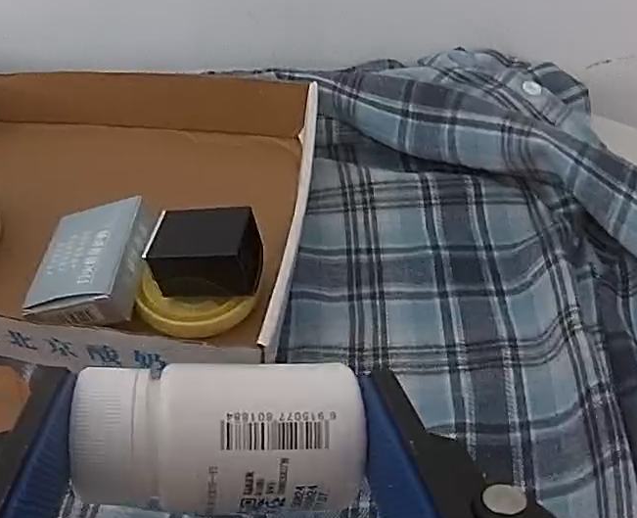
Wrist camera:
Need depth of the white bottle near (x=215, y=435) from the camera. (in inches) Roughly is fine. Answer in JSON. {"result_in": 4}
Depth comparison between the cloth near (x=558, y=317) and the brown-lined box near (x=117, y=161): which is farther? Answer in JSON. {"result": "brown-lined box"}
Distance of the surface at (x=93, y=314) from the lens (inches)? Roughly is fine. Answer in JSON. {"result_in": 9}
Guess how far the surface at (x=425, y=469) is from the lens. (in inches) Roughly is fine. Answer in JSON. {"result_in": 3}
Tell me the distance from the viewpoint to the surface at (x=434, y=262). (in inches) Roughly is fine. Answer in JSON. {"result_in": 12}
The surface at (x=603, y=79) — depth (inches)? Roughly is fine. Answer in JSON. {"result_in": 17}
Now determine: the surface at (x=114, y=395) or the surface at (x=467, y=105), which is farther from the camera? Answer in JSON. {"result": "surface at (x=467, y=105)"}
